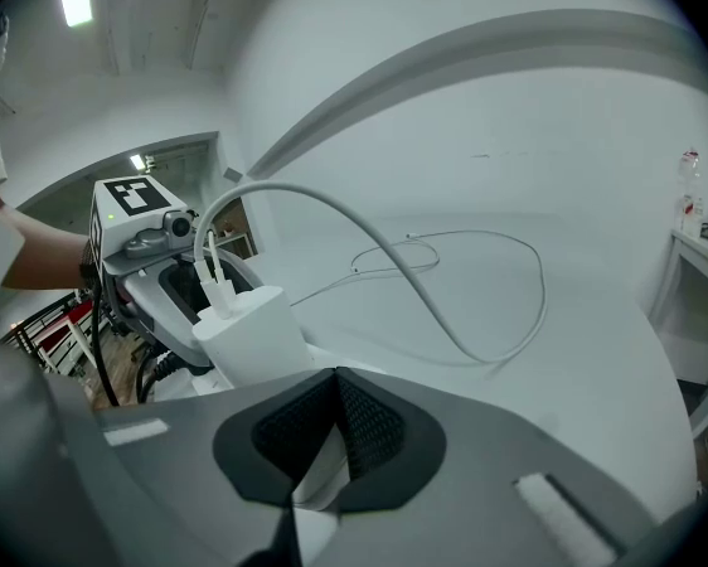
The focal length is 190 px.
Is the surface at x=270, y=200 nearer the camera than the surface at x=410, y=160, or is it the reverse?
the surface at x=410, y=160
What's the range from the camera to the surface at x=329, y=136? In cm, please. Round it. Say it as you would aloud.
one hundred ten centimetres
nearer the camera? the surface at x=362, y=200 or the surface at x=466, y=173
the surface at x=466, y=173
